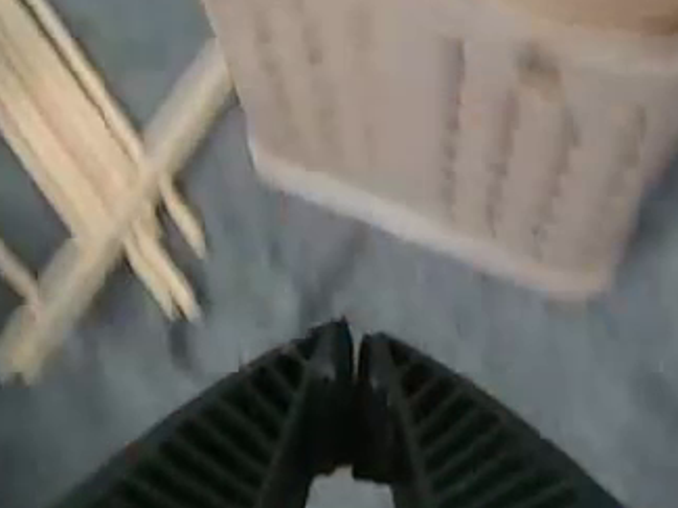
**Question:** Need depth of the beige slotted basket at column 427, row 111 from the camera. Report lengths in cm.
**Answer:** 26.3 cm.

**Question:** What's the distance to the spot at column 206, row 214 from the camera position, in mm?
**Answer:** 354 mm.

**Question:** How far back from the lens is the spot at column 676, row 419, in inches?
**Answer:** 12.2 in.

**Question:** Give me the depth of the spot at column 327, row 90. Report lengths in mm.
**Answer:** 280 mm.

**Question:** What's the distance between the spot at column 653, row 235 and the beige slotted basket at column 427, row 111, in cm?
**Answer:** 11.9 cm.

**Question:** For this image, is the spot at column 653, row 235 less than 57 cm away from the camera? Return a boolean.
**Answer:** True

